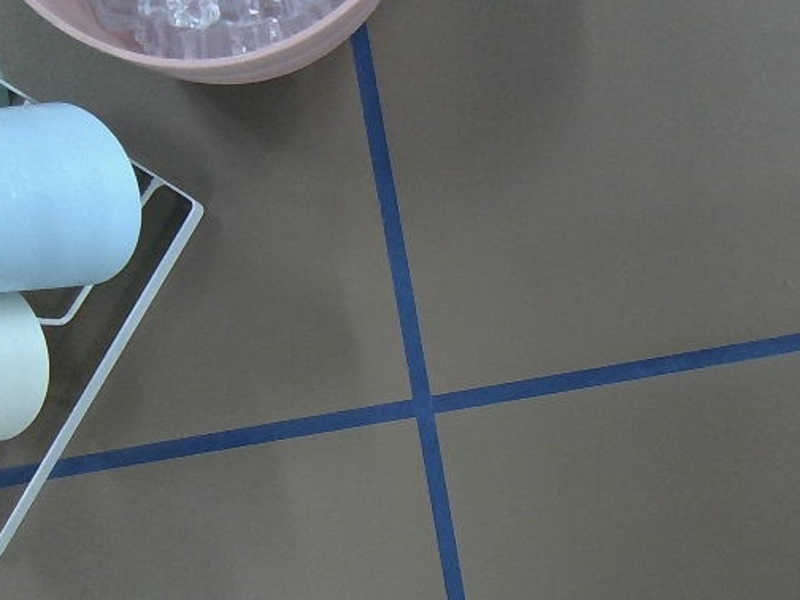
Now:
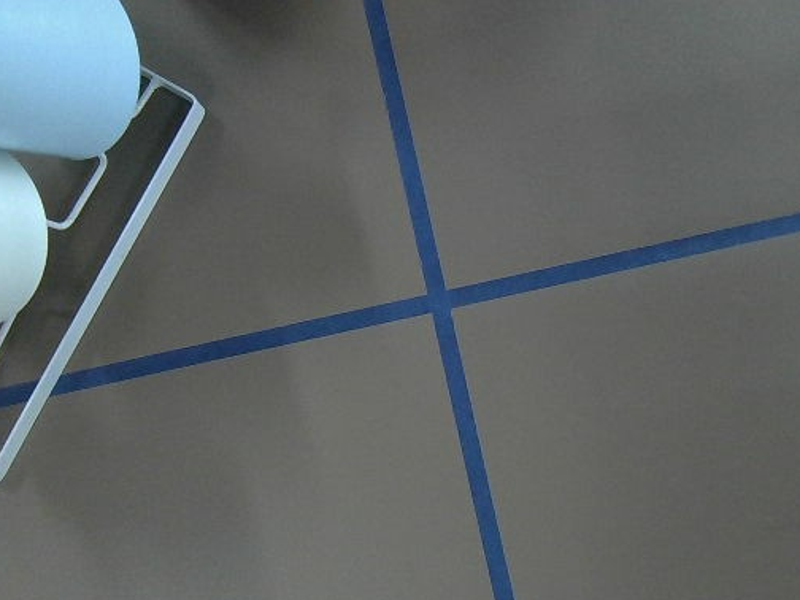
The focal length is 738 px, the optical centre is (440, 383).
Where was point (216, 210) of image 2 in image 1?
[212, 307]
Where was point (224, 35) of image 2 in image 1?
[225, 135]
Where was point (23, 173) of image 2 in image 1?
[24, 306]
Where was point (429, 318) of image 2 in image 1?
[413, 421]
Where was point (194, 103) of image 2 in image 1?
[194, 205]
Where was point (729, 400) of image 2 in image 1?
[694, 513]
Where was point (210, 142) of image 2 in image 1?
[208, 240]
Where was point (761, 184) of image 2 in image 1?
[739, 309]
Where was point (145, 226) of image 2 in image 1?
[142, 319]
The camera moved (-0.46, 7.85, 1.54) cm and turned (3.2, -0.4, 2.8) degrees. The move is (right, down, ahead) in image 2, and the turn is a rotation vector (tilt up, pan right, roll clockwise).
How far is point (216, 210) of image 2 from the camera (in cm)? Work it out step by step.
Match in image 1: (212, 307)
Lens distortion: small
With the camera's turn undone = (212, 307) rotated by (-3.2, 0.4, -2.8) degrees = (216, 360)
Parallax in y = 360 - 210 = 150 px
Pixels from centre = 360 - 383 = -23 px
Depth = (focal length * move down - pixels from centre * move ahead) / parallax = (738 * 7.85 - (-23) * 1.54) / 150 = (5793.3 - (-35.42)) / 150 = 5828.72 / 150 = 38.9 cm
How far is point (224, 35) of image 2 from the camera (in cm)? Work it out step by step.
Match in image 1: (225, 135)
Lens distortion: small
With the camera's turn undone = (225, 135) rotated by (-3.2, 0.4, -2.8) degrees = (223, 191)
Parallax in y = 191 - 35 = 156 px
Pixels from centre = 191 - 383 = -192 px
Depth = (focal length * move down - pixels from centre * move ahead) / parallax = (738 * 7.85 - (-192) * 1.54) / 156 = (5793.3 - (-295.68)) / 156 = 6088.98 / 156 = 39.0 cm
